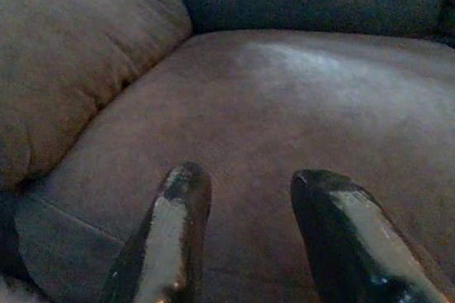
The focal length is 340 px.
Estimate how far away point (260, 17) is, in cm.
59.8
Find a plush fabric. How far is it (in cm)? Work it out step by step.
Location: (381, 7)
Edge pixels: (188, 8), (440, 8)
Size in the image = 440 − 188 = 252 px
Actual size ≈ 42.7 cm
Distance from the camera = focal length × actual size ÷ size in the image = 340 × 42.7 ÷ 252 = 57.6 cm
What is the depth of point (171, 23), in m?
0.538
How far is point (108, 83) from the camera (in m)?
0.379
